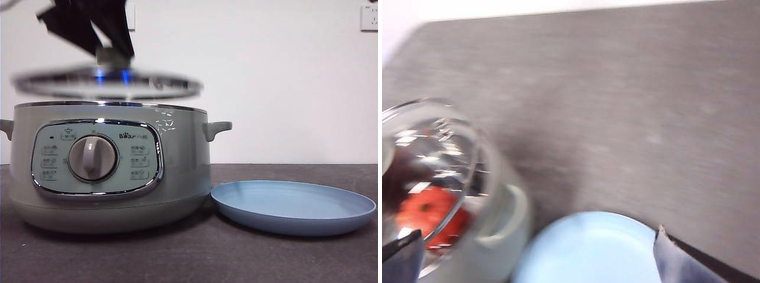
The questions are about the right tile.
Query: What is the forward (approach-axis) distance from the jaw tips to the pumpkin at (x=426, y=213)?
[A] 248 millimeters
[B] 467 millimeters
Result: [A] 248 millimeters
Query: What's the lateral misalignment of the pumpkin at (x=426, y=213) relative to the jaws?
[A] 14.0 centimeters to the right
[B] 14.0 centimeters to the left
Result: [B] 14.0 centimeters to the left
